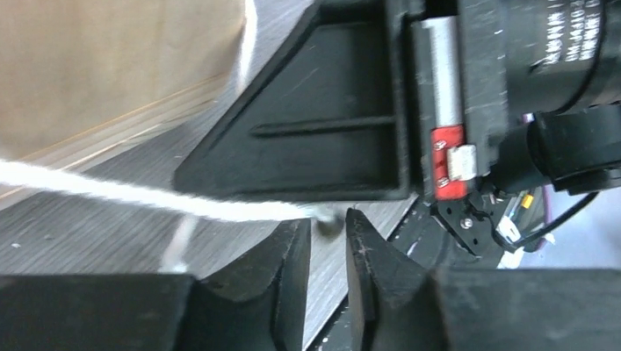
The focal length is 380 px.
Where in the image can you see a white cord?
(92, 186)

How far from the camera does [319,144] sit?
0.124 metres

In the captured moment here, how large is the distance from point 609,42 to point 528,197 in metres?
0.361

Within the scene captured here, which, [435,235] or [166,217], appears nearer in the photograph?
[166,217]

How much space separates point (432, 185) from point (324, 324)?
0.207 m

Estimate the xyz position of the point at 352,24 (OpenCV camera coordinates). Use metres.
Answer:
(0.013, -0.047, 0.117)

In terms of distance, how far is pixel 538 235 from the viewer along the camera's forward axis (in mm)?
336

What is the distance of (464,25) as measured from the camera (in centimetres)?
9.1

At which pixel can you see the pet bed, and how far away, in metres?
(75,45), 0.088 metres

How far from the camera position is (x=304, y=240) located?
11.3cm

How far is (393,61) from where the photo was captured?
104 millimetres

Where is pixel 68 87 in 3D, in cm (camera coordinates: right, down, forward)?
(-6.2, -2.3, 10.1)

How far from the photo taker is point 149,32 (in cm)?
9.9

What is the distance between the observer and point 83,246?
22.8 centimetres

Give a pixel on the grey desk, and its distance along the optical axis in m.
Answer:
[75, 239], 0.227 m

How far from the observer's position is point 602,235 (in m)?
0.455

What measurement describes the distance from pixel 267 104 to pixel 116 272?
0.550ft

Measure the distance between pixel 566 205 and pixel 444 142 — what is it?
0.435 metres

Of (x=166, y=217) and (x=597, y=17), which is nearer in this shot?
(x=597, y=17)

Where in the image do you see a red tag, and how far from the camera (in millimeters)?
(446, 139), 98 millimeters

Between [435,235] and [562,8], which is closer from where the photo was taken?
[562,8]
